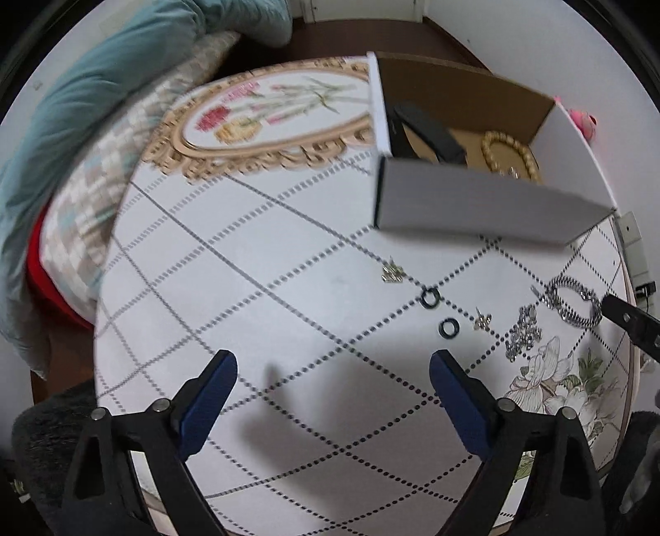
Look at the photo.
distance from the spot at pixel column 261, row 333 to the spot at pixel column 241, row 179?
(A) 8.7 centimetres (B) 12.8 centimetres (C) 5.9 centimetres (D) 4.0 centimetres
(B)
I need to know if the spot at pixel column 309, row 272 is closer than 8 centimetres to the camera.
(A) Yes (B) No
(B)
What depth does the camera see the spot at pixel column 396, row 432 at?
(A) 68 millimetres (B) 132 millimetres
(B)
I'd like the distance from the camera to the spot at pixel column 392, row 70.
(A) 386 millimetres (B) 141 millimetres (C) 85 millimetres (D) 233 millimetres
(B)
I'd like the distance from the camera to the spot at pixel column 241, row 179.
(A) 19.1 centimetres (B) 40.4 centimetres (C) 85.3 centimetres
(A)
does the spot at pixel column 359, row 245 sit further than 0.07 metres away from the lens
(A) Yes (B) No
(A)
